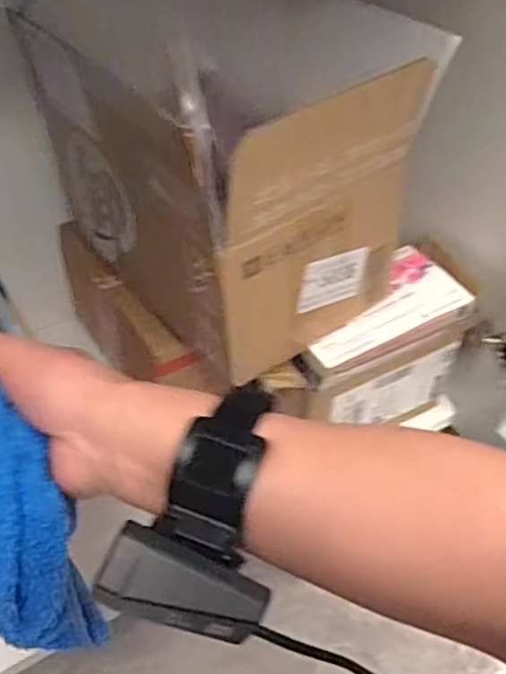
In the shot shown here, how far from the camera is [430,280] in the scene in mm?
530

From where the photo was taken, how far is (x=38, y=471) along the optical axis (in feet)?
1.023

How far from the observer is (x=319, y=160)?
1.260 ft

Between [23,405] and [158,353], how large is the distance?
0.642 feet

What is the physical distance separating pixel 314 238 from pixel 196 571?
229 mm

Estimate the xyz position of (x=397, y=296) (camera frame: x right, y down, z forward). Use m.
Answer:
(0.112, -0.031, 0.520)

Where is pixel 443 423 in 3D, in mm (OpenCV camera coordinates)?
(175, 80, 609)

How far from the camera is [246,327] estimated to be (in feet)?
1.413

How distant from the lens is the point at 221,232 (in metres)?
0.373

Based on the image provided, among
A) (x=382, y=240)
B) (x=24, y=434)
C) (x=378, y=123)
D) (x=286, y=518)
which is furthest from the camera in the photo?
(x=382, y=240)

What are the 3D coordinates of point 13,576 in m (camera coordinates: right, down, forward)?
(-0.116, 0.117, 0.318)

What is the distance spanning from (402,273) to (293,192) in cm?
18.8

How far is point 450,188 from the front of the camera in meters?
0.520

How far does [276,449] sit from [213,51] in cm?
29.9

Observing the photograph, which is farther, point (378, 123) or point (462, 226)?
point (462, 226)

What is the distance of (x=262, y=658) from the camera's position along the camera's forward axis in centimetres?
61.1

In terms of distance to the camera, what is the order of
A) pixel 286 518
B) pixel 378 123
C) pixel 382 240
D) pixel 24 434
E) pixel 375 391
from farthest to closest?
pixel 375 391, pixel 382 240, pixel 378 123, pixel 24 434, pixel 286 518

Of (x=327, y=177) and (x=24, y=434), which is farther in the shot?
(x=327, y=177)

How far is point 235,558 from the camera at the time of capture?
0.924 ft

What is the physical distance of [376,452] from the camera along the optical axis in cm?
27.0

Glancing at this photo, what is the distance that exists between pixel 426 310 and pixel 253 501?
283 mm

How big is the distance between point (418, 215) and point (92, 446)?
1.187 feet

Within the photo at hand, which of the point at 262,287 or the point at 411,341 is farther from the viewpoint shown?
the point at 411,341
